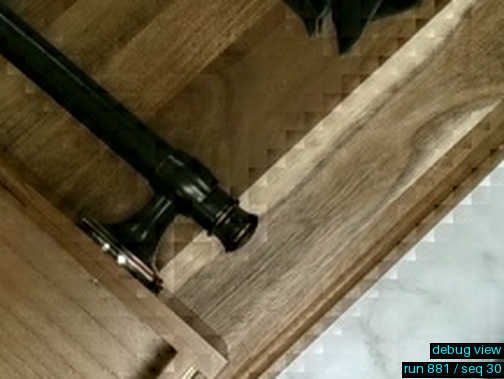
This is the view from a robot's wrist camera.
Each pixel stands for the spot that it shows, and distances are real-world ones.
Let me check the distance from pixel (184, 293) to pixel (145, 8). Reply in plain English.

Roughly 18 cm.

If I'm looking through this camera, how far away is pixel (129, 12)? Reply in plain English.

About 44 cm.

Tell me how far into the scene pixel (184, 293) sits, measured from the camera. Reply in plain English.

About 42 cm.

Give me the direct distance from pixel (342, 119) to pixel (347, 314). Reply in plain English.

Around 12 cm.

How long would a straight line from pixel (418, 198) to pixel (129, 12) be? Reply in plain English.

Approximately 21 cm.

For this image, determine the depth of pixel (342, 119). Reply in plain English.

Looks like 44 cm.

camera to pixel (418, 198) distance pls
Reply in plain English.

44 cm.

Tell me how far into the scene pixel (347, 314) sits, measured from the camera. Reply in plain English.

Close to 43 cm.

